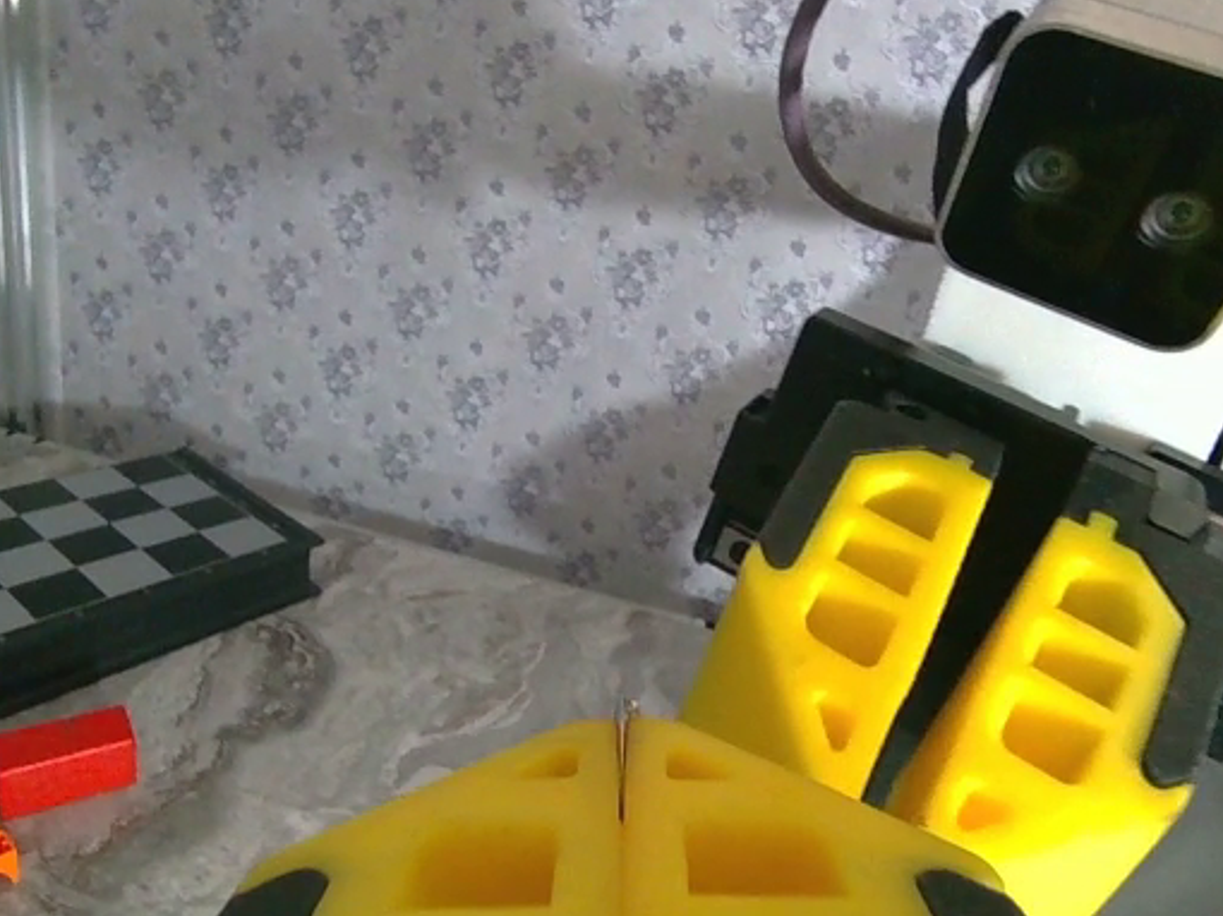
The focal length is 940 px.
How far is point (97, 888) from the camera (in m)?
0.412
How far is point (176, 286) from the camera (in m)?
0.810
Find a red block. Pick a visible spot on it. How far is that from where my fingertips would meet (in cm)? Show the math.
Where the fingertips would meet: at (617, 777), depth ≈ 9.3 cm
Red block: at (51, 763), depth ≈ 43.9 cm
Ahead = object depth - fingertip depth = 43.9 - 9.3 = 34.6 cm
Right of the fingertips ≈ -26.2 cm
Down from the fingertips ≈ 12.5 cm
Total distance = sqrt(ahead^2 + right^2 + down^2) = sqrt(34.6^2 + (-26.2)^2 + 12.5^2) = 45.2 cm
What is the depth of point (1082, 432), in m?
0.152
